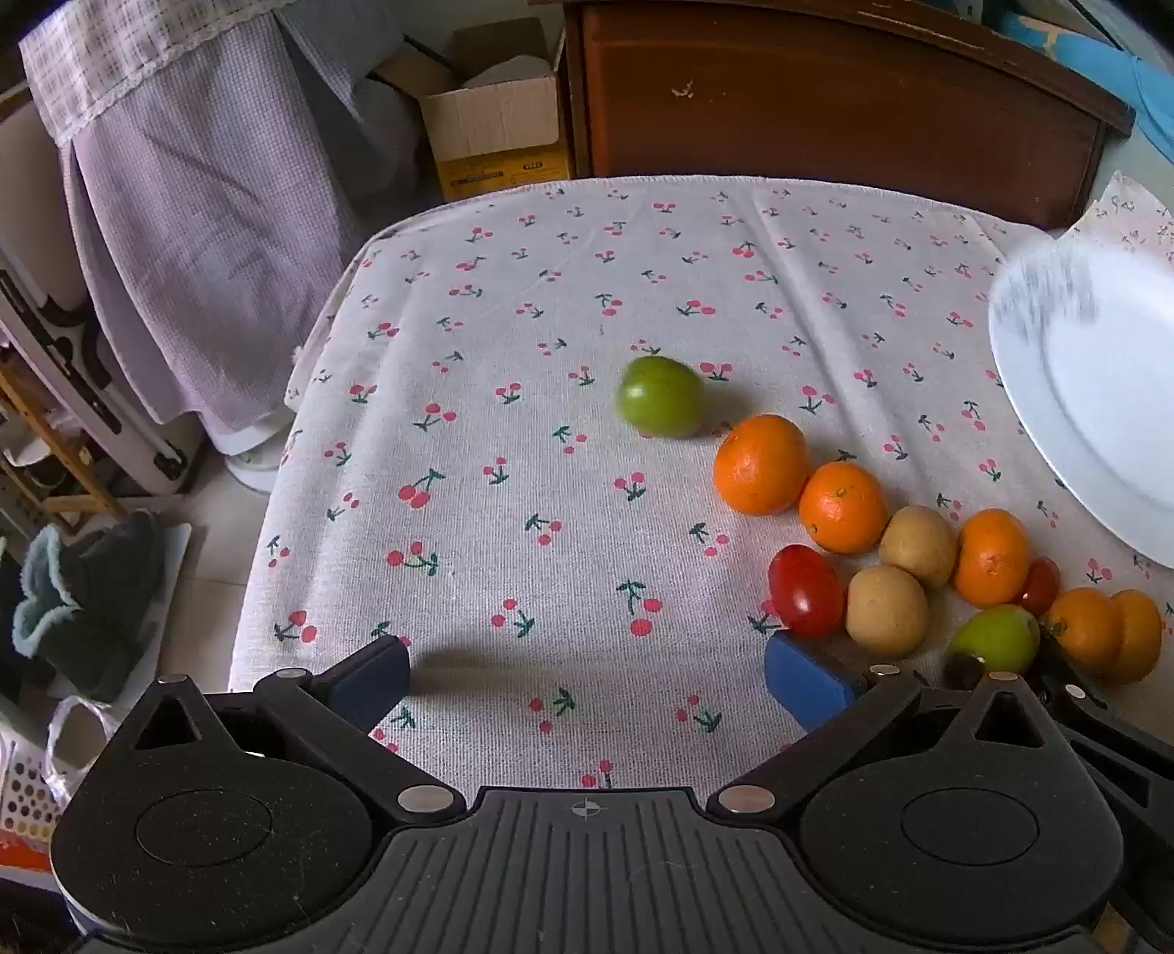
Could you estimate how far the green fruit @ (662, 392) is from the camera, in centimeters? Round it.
18 cm
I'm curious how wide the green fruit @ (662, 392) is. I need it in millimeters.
30 mm
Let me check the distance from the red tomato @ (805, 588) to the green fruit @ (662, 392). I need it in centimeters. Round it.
8 cm
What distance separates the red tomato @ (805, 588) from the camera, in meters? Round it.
0.14 m
